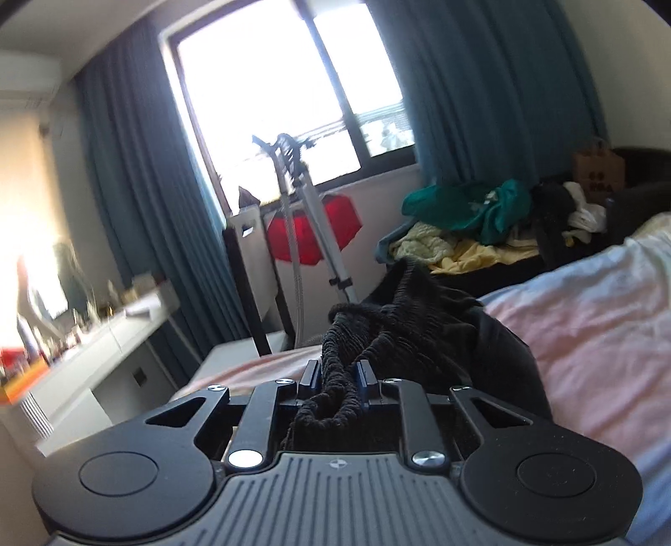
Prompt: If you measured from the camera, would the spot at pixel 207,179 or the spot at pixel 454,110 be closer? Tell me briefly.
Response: Should be the spot at pixel 454,110.

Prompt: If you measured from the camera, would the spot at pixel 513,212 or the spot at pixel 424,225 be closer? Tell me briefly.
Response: Should be the spot at pixel 513,212.

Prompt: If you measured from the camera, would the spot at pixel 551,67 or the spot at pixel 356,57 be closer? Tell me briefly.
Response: Should be the spot at pixel 551,67.

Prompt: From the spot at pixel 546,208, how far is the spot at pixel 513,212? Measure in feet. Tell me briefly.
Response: Roughly 0.6 feet.

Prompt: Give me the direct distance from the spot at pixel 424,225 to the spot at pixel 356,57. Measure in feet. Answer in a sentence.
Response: They're about 3.7 feet apart.

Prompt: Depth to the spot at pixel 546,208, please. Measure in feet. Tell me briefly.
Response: Roughly 3.4 feet from the viewpoint.

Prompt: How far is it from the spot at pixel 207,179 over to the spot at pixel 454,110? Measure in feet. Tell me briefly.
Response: Estimated: 4.5 feet.

